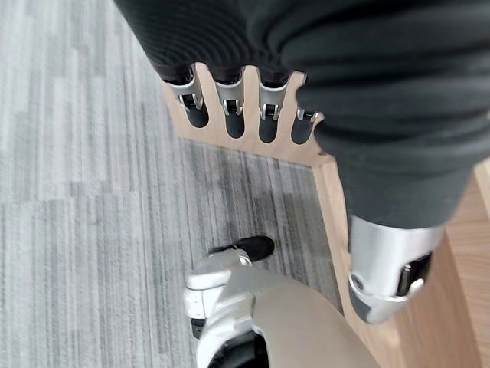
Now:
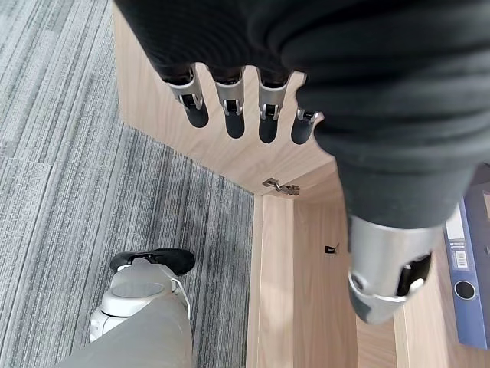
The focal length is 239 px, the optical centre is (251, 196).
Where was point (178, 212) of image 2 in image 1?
[246, 203]
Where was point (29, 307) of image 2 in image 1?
[160, 305]
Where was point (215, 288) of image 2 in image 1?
[299, 263]
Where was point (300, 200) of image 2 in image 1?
hidden
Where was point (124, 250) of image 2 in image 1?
[214, 246]
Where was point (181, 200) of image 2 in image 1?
[245, 191]
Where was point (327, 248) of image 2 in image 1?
hidden
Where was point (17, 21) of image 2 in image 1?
[71, 79]
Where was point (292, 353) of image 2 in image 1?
hidden
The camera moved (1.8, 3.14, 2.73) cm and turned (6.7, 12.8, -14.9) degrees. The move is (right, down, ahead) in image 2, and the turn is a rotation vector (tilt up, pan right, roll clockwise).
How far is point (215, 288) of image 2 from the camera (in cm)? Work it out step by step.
In image 1: (299, 263)
Lens distortion: small
Corrected for the turn = (299, 263) rotated by (-6.7, -12.8, 14.9) degrees = (223, 297)
Shift in y = 297 - 288 = 9 px, too small to triangulate
Depth by eye ≈ 64.3 cm
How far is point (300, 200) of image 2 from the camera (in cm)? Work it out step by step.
In image 1: hidden, so can't triangulate
Depth by eye ≈ 73.3 cm
